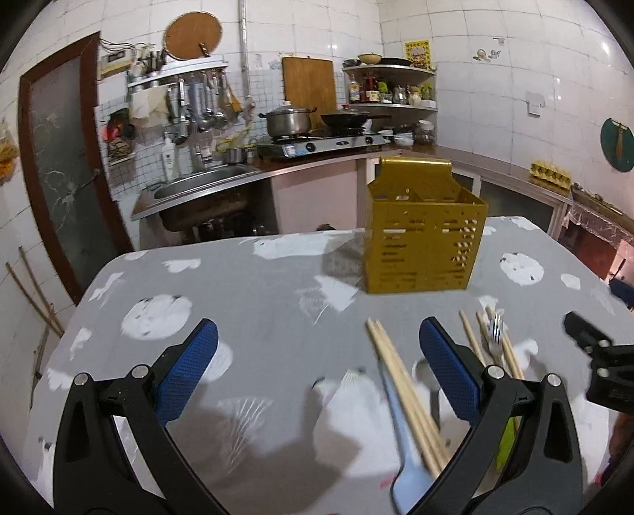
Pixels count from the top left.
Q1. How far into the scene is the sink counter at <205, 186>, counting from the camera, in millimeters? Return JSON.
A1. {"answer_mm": 894}

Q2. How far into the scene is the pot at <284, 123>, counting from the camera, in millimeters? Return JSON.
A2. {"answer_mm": 1147}

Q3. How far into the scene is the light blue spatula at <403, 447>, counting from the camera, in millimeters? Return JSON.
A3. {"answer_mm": 145}

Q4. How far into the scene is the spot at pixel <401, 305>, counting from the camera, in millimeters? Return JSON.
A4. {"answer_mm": 299}

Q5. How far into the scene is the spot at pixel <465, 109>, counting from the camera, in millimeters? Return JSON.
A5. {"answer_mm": 1374}

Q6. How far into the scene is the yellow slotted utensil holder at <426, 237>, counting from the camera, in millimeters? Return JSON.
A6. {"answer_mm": 272}

